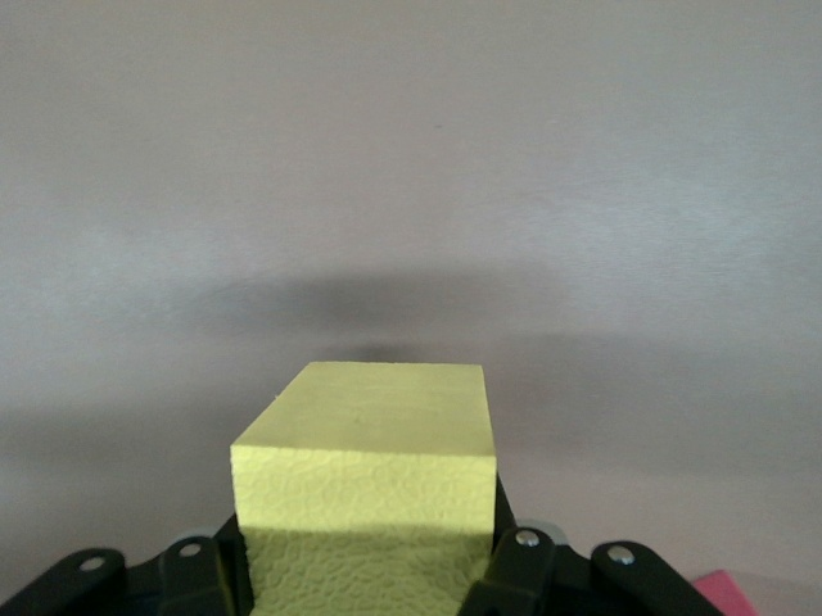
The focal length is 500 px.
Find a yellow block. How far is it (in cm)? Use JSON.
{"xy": [366, 469], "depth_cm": 10.5}
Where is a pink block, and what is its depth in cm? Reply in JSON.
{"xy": [717, 584], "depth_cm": 24.5}
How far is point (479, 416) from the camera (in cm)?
12.4
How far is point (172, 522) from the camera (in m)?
0.303
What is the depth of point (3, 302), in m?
0.312
